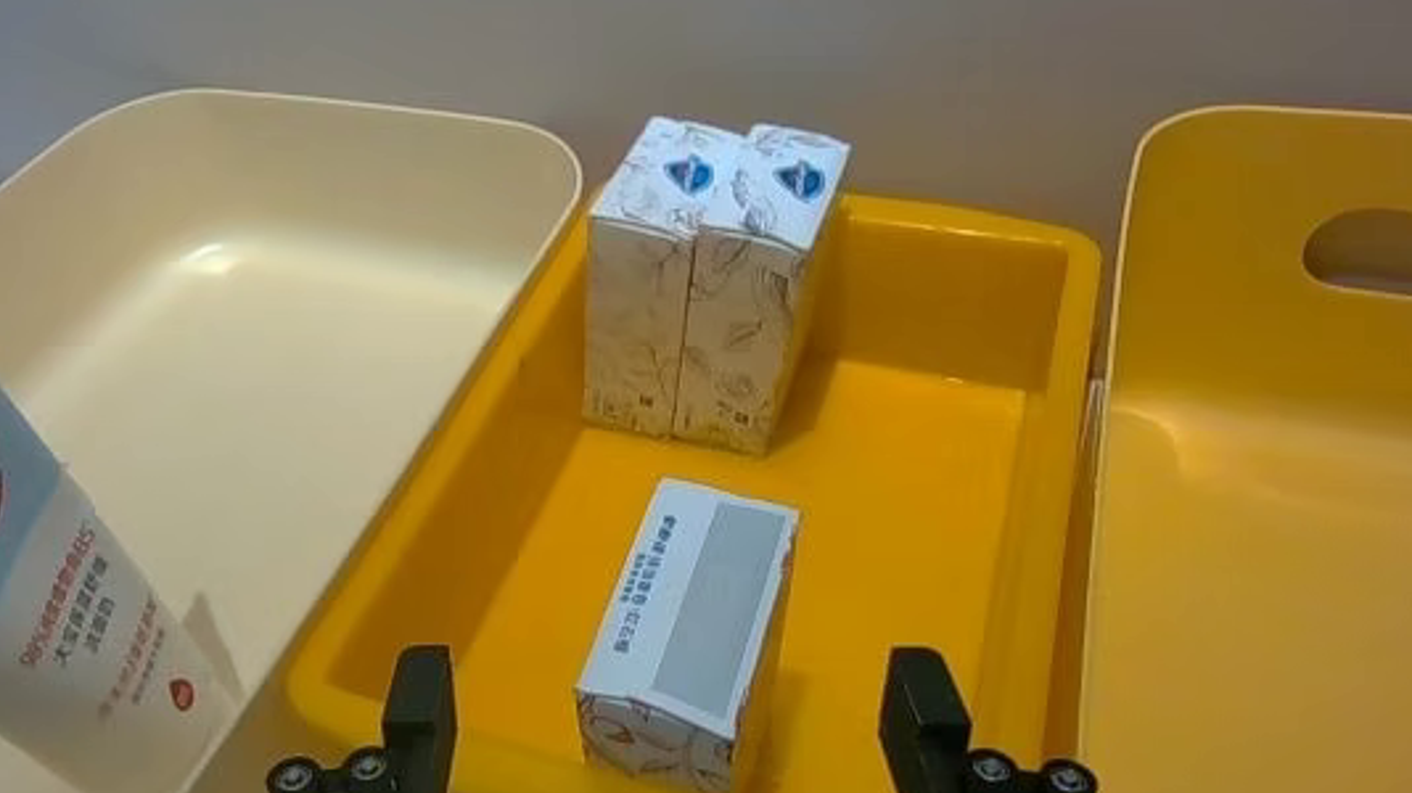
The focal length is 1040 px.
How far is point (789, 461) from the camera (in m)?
0.384
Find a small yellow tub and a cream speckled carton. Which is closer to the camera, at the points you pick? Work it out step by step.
Small yellow tub: at (924, 453), depth ≈ 38.0 cm
Cream speckled carton: at (765, 233), depth ≈ 31.1 cm
Depths: 31.1 < 38.0
Answer: cream speckled carton
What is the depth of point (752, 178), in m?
0.328
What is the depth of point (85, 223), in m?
0.466
